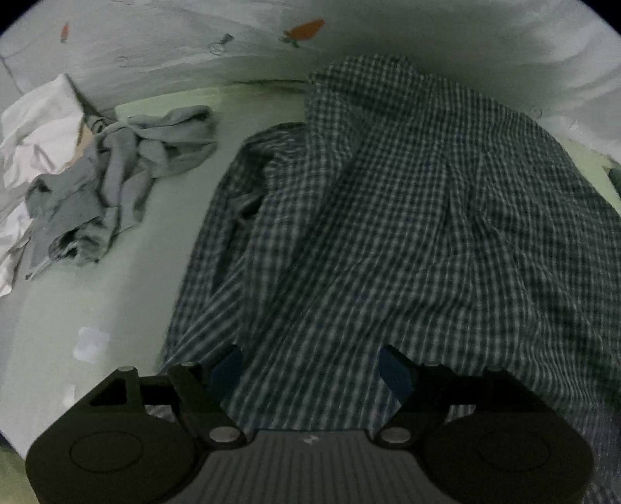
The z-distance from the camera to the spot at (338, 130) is 10.6 inches.
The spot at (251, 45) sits 12.5 inches from the camera.
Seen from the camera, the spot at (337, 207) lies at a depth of 10.6 inches.
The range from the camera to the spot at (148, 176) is 13.0 inches.
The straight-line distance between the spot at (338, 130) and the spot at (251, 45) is 9.2 inches.
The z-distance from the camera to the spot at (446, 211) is 10.0 inches.
